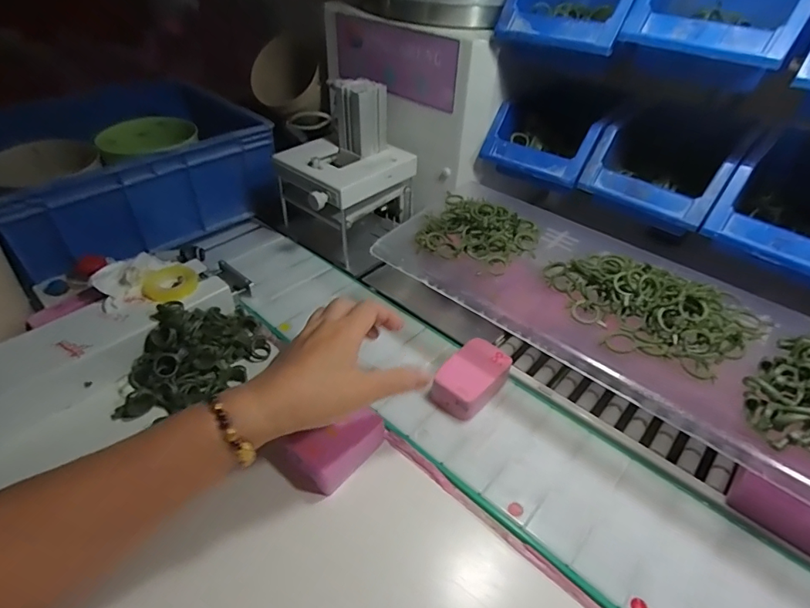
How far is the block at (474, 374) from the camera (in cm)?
43.2
